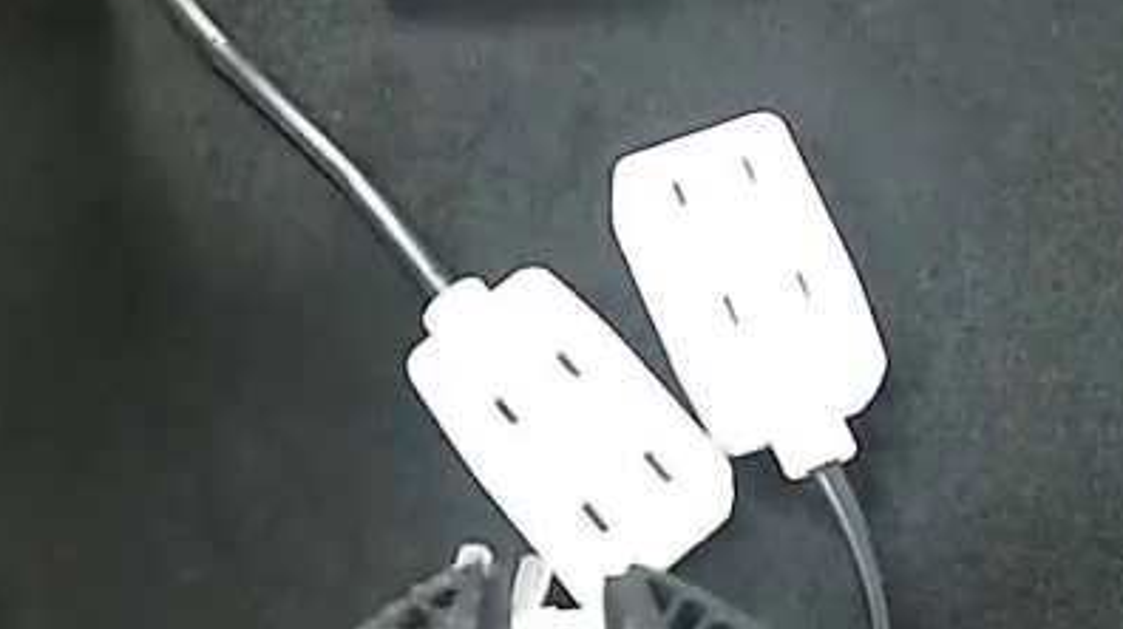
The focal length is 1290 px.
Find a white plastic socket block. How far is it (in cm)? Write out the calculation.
Location: (605, 477)
Edge pixels: (486, 490), (639, 360)
Size in pixels = sqrt((639 - 486)^2 + (490 - 360)^2) = 201 px
Physical size: about 3.0 cm
Depth = focal length * physical size / size in pixels = 1290 * 3.0 / 201 = 19.3 cm
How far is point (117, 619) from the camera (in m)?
0.204
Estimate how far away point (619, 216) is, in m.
0.205
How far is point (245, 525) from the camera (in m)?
0.207
